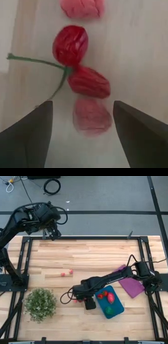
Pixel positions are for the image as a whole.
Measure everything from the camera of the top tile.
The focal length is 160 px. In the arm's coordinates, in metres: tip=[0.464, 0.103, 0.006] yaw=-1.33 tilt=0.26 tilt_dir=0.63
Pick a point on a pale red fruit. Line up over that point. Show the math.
Pale red fruit: pixel (92, 116)
Going straight down, the gripper lands at: (85, 105)
Gap right in the picture ≈ 0.004 m
Gap up in the picture ≈ -0.007 m
Picture right, in the arm's axes = (cos(yaw), sin(yaw)) = (cos(-1.33), sin(-1.33)) = (0.238, -0.971)
Picture up, in the arm's axes = (-sin(yaw), cos(yaw)) = (0.971, 0.238)
Move = gap right × picture right + gap up × picture up = 0.004 × (0.238, -0.971) + (-0.007) × (0.971, 0.238) = (-0.006, -0.006) m
New position = tip + move = (0.464, 0.103) + (-0.006, -0.006) = (0.458, 0.097) m
Distance to move = √((-0.006)² + (-0.006)²) = 0.008 m
Already lined up (within 0.02 m)? 0.008 < 0.02, so yes
